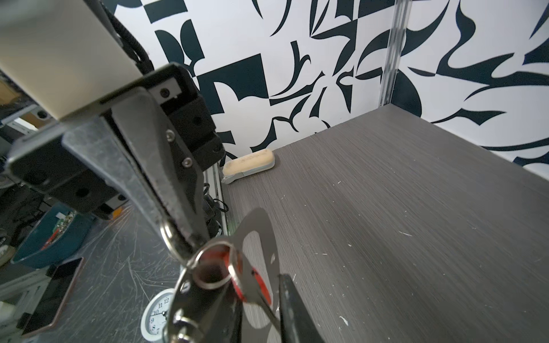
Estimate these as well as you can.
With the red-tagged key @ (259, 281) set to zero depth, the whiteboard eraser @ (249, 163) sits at 54.6 cm.
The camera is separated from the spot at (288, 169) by 63.1 cm.
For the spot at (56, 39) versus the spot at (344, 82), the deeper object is the spot at (344, 82).
